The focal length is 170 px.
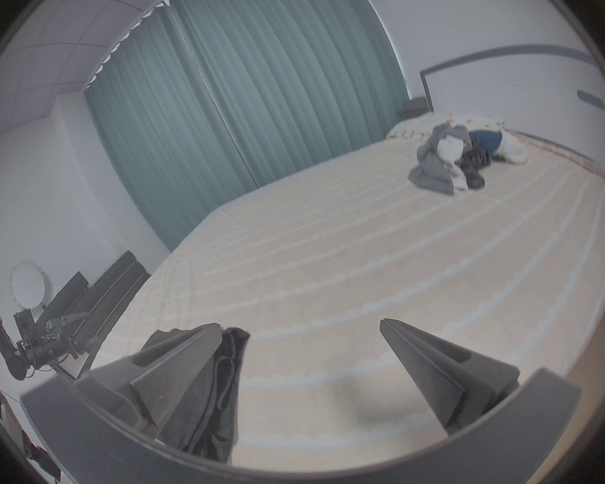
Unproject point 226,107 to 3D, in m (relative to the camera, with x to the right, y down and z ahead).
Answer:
(-0.674, -1.202, 1.233)

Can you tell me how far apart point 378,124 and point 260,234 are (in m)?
1.584

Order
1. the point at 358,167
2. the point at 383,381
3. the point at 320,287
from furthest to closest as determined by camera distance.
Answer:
the point at 358,167 > the point at 320,287 > the point at 383,381

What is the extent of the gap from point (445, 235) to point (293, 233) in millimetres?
368

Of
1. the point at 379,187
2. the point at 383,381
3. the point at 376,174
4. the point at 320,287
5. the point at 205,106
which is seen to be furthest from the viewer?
the point at 205,106

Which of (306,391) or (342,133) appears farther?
(342,133)

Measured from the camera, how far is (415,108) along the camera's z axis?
1.056 meters

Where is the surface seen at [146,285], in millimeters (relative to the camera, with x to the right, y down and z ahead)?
(-709, 204, 614)

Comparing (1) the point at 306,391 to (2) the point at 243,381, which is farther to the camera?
(2) the point at 243,381

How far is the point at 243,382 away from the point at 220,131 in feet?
5.954

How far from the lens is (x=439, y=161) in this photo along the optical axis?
37.2 centimetres

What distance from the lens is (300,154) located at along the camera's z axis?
1.509 m

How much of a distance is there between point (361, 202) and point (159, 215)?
2.387 metres

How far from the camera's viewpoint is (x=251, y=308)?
1.043 ft

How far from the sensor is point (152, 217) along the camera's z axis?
1808 mm

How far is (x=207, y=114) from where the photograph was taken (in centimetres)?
125.2

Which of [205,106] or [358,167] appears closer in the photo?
[358,167]

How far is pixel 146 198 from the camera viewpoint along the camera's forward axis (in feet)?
5.464

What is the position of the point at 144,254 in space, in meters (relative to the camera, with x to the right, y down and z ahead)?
(-1.963, 0.164, 1.683)

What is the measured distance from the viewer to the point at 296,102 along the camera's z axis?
1247mm

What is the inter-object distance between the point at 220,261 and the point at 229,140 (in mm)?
1396

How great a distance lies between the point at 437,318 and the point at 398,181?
46.7cm

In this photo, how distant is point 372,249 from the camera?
32.5 centimetres
